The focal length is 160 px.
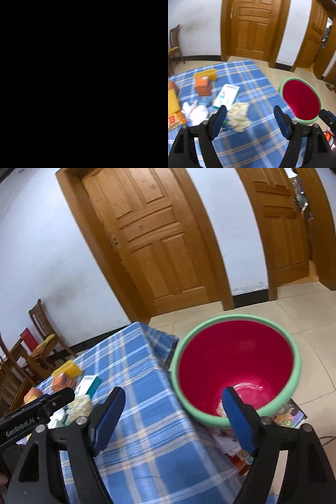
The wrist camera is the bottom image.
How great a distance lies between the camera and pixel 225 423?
18.3 cm

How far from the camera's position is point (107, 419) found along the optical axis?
3.10 inches

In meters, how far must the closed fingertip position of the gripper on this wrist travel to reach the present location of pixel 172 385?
0.156

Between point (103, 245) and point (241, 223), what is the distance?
1145 millimetres

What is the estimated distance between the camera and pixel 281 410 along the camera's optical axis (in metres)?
0.335

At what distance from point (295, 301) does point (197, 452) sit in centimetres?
151.0

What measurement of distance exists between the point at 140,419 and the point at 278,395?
7.96 inches

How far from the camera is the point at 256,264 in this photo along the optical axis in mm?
1043

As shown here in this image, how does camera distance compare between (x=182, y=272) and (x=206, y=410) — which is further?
(x=182, y=272)

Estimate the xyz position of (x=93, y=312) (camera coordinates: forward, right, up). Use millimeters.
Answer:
(1529, -779, 255)

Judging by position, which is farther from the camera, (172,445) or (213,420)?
(213,420)

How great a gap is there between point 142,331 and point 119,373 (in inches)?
5.83

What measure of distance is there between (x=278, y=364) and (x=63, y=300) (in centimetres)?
188.0

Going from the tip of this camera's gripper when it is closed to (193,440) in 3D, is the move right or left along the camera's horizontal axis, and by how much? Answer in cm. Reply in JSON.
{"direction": "right", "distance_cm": 2.5}

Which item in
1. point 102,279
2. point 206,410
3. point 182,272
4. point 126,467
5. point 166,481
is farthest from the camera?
point 182,272

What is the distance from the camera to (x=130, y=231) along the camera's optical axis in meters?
1.215

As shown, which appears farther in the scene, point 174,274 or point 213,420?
point 174,274

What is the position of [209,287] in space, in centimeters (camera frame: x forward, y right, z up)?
(145.2, 40.2, 47.1)

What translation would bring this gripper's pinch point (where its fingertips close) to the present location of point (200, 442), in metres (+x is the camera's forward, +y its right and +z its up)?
(0.035, 0.035, -0.085)

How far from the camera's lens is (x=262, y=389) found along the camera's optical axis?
1.303ft

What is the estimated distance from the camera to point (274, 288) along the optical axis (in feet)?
3.677

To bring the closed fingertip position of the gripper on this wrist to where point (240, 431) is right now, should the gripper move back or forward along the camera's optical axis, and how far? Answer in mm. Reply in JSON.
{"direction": "back", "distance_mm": 53}

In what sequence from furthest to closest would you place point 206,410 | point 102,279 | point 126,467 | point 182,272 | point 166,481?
point 182,272
point 102,279
point 206,410
point 126,467
point 166,481

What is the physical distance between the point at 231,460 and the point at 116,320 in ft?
5.031

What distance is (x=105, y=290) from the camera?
4.483ft

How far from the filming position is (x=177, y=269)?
1396 mm

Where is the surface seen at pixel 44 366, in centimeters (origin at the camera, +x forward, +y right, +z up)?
(137.3, -141.8, -30.9)
